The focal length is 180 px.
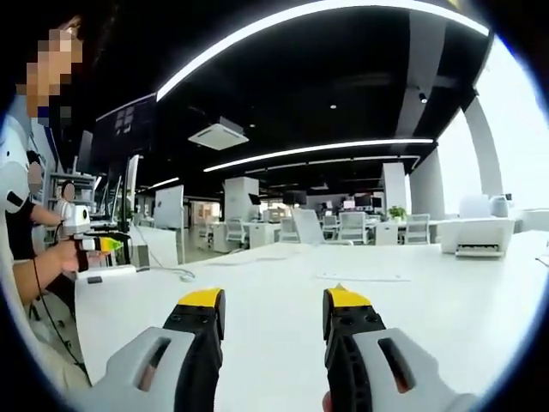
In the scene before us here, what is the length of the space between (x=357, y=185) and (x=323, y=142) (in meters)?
1.961

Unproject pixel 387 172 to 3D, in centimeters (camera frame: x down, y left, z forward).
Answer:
(-115.2, -352.6, 474.0)

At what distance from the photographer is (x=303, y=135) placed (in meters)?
3.718

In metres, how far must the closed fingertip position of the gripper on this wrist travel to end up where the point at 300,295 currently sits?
0.300

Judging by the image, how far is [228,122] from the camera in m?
3.012

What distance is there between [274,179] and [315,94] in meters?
3.023

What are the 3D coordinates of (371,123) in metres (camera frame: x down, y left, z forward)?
(-1.736, -1.960, 2.966)

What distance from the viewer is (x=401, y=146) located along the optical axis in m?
3.729

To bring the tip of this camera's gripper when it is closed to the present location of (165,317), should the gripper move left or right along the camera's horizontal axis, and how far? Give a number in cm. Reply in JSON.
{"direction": "left", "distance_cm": 20.6}

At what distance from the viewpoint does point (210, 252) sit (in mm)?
4259

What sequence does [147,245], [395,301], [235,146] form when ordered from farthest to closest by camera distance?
1. [235,146]
2. [147,245]
3. [395,301]

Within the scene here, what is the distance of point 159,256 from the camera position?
5.573ft

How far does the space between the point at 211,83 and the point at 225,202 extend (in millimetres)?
3344

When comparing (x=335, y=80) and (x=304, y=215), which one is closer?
(x=304, y=215)

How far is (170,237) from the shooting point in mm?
1851

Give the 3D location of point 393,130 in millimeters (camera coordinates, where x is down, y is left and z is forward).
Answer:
(-1726, -2633, 3072)

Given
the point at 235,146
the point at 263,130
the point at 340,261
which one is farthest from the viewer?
the point at 235,146

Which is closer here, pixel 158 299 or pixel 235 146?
pixel 158 299

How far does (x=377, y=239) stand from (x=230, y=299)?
9.722ft

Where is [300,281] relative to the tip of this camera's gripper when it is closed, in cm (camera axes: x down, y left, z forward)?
(15.2, -6.6, 36.1)

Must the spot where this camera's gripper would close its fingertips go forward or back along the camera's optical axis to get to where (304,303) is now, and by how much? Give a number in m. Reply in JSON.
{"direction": "forward", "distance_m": 0.214}

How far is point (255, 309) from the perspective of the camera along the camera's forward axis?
31.8 cm

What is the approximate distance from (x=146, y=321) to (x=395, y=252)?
0.949m

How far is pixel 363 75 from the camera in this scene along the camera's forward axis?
177.5 centimetres

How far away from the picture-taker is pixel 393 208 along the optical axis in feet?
10.104

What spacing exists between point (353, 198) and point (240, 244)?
3487 millimetres

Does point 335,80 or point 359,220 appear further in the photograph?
point 359,220
